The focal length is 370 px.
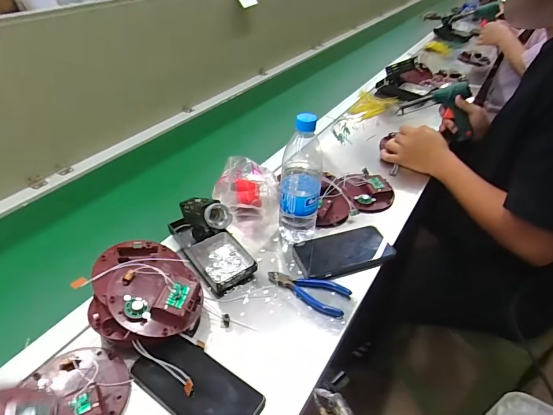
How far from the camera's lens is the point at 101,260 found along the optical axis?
0.51 meters

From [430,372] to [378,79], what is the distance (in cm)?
91.0

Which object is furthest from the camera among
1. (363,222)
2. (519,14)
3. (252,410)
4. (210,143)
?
(519,14)

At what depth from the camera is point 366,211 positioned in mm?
712

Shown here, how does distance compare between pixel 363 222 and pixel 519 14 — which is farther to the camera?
pixel 519 14

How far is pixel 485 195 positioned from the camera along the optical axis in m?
0.66

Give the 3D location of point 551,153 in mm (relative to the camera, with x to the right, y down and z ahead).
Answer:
(428, -84, 572)

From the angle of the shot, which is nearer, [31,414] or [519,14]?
[31,414]

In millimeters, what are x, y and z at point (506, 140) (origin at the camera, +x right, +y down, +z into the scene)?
(421, -123, 672)

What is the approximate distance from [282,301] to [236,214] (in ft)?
0.72

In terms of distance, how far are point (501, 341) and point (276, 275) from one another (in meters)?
0.56

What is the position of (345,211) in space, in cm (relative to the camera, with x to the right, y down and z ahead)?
(13.1, 0.8, 69.4)

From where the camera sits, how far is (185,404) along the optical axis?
425 millimetres

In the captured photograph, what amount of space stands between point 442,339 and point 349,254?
0.60 m

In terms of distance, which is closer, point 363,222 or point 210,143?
point 363,222

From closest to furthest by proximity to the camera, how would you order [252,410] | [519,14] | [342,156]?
[252,410] → [342,156] → [519,14]

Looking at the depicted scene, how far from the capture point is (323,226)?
2.253 ft

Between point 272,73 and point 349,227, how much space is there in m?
0.83

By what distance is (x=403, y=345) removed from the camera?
3.756 feet

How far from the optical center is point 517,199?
2.090ft

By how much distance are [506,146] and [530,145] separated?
6.5 cm

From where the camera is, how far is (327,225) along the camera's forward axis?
27.02 inches

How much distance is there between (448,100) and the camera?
0.90m
